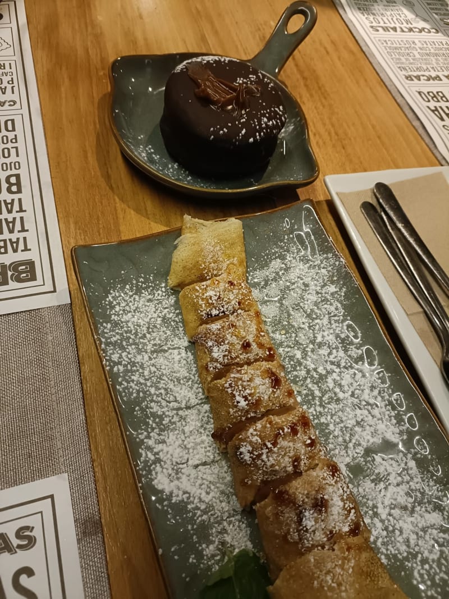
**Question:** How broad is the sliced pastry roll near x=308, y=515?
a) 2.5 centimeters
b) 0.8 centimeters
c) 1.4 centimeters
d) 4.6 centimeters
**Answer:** d

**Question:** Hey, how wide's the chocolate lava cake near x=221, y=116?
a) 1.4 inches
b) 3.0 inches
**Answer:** b

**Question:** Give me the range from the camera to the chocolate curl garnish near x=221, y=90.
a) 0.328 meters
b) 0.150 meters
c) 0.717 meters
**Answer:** a

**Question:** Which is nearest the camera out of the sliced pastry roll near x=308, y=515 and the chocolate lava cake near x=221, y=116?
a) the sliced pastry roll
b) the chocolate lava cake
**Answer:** a

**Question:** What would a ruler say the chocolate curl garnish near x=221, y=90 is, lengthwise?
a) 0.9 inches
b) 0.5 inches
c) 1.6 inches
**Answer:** c

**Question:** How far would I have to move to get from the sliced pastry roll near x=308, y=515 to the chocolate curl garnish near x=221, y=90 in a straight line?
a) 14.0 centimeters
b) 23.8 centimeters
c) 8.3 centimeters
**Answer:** b

